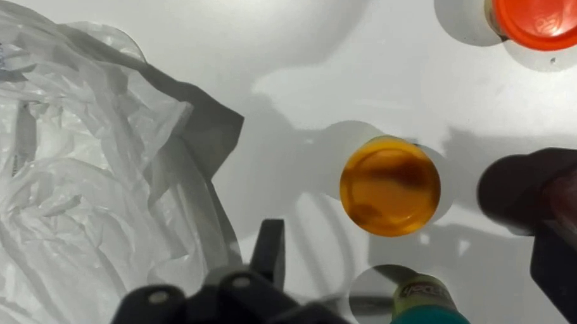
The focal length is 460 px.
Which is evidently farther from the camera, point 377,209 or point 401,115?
point 401,115

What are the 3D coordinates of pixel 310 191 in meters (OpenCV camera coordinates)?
(0.014, 0.019, 0.297)

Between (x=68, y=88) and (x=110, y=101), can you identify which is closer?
(x=110, y=101)

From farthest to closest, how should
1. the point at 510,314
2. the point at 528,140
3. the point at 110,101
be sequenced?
the point at 510,314 → the point at 528,140 → the point at 110,101

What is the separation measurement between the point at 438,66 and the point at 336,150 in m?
0.08

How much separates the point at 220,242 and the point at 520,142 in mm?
197

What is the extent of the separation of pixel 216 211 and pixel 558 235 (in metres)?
0.22

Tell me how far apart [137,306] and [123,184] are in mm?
173

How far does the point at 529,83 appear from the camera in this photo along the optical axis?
0.845 ft

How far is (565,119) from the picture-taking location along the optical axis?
258 millimetres

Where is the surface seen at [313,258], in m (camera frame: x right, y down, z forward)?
(0.017, 0.064, 0.307)

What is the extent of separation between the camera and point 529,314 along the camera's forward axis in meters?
0.29

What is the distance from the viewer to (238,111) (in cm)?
29.4

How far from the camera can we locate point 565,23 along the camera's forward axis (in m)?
0.20

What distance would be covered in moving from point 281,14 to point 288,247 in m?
0.15

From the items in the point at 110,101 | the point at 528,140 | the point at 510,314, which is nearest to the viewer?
the point at 110,101

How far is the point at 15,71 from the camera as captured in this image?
26.5 cm

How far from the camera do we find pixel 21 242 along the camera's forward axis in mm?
315

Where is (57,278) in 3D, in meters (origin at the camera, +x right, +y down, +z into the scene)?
(-0.153, 0.078, 0.321)

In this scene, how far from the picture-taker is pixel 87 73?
23.5 centimetres

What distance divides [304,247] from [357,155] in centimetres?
9.7

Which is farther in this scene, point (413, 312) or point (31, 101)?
point (31, 101)

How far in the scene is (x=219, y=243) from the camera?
307mm
